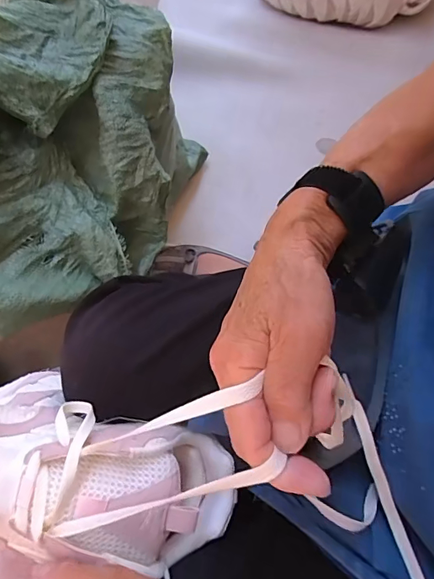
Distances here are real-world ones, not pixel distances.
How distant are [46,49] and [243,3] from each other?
2.617ft

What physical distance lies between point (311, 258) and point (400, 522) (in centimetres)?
21.2

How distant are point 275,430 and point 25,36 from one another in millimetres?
532

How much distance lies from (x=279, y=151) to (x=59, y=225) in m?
0.554

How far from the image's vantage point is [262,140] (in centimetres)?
89.6

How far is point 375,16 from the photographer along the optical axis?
1.002m

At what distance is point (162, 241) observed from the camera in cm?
61.0

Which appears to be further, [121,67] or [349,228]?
[121,67]

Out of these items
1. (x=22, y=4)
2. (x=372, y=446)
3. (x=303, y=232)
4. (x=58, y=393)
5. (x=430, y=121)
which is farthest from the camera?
(x=22, y=4)

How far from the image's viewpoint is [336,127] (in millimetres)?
908

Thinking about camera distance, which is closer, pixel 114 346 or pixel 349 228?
pixel 349 228

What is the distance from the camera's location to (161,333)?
347mm

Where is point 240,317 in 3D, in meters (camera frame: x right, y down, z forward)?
(0.011, 0.013, 0.222)

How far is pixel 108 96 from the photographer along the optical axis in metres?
0.492

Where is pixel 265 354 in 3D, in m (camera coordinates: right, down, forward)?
(0.022, 0.030, 0.213)

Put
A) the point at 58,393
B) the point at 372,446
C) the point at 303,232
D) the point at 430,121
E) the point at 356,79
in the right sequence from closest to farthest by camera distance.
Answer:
1. the point at 303,232
2. the point at 430,121
3. the point at 372,446
4. the point at 58,393
5. the point at 356,79

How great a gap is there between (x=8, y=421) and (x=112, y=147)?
0.338 metres

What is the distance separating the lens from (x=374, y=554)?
0.321 m

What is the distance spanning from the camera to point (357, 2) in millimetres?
965

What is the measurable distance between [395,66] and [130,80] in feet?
2.403

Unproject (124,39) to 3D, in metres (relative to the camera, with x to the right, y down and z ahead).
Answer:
(-0.123, -0.334, 0.512)

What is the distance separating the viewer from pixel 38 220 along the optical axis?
50.7 cm

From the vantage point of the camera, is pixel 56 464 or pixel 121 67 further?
pixel 121 67
